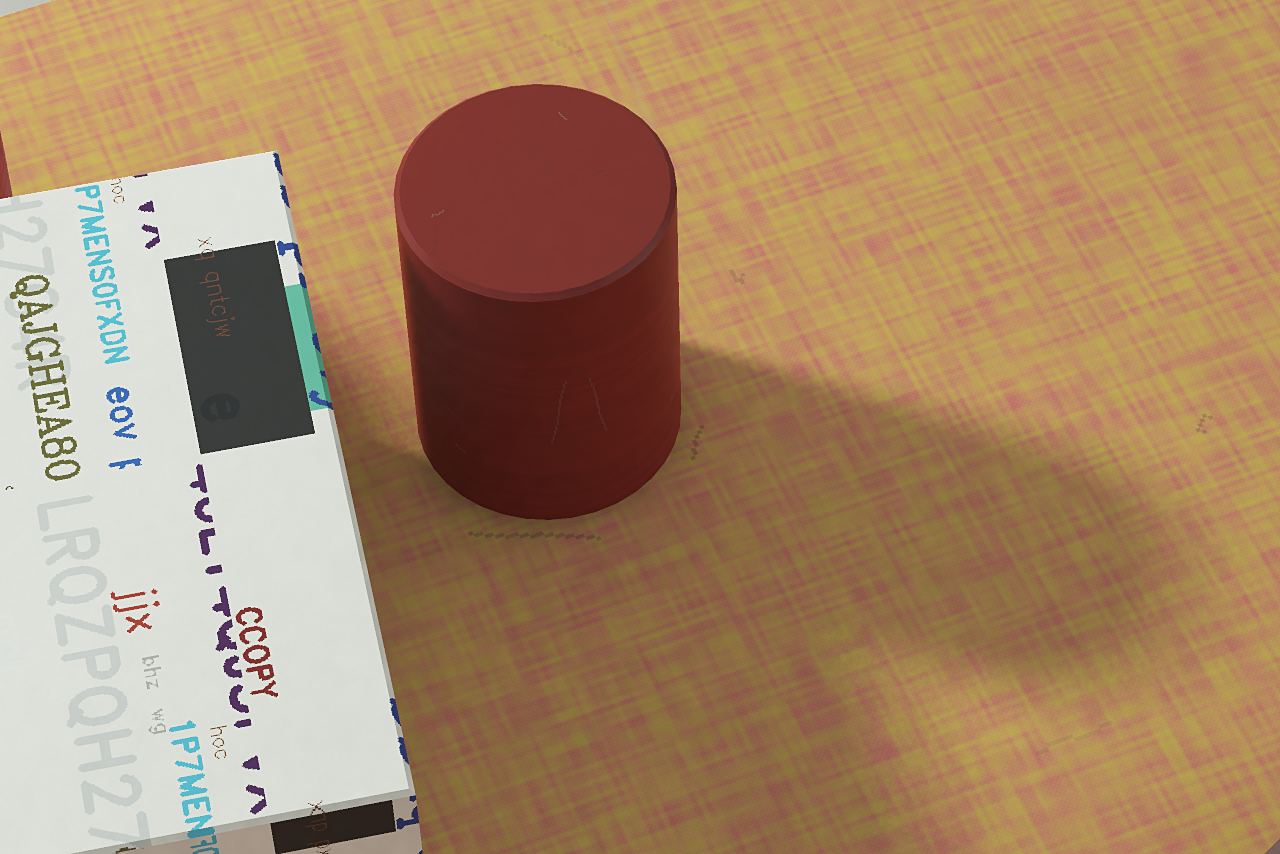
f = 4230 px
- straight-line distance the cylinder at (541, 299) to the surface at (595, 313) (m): 0.011
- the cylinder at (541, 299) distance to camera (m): 0.664
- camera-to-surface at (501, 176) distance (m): 0.678
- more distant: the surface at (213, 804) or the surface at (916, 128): surface at (916, 128)
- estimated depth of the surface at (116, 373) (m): 0.642
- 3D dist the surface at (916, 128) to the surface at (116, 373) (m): 0.183
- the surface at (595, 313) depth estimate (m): 0.670
